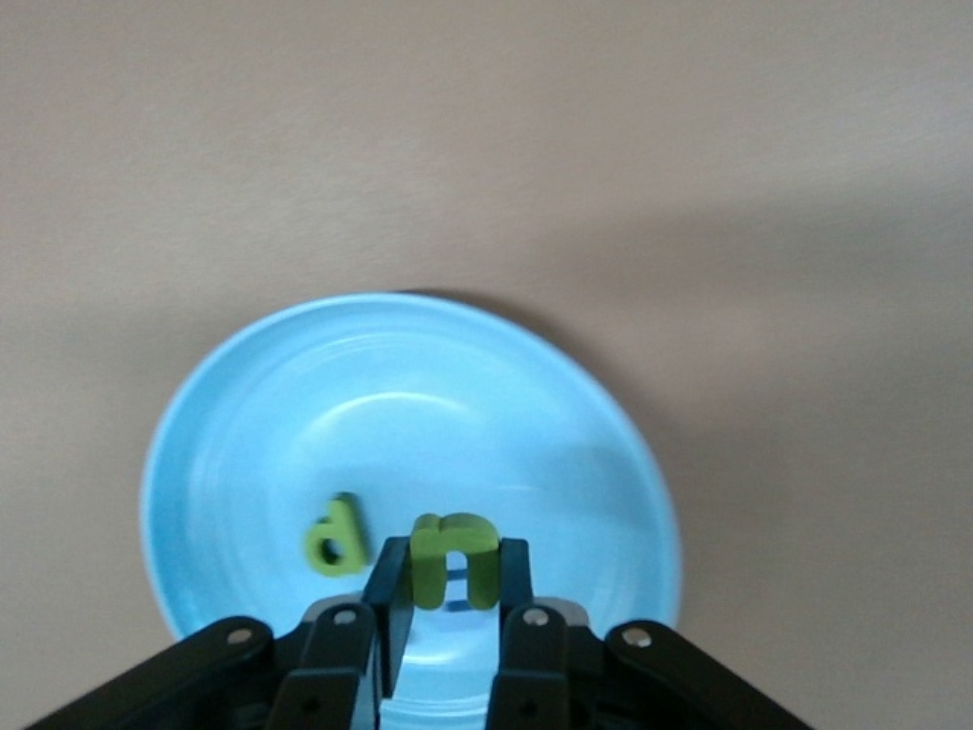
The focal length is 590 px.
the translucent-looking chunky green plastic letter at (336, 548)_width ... 2.4 centimetres
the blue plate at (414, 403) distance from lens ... 22.3 centimetres
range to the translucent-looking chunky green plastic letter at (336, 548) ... 23.9 centimetres
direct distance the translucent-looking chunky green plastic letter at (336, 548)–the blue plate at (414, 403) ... 7.1 centimetres
